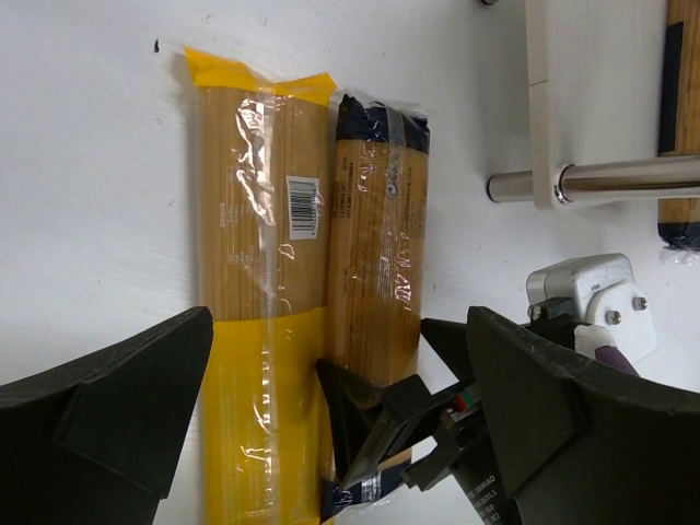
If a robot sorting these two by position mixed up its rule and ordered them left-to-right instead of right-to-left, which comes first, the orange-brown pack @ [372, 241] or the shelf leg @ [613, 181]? the orange-brown pack
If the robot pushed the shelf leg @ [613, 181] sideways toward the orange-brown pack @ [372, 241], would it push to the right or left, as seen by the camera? left
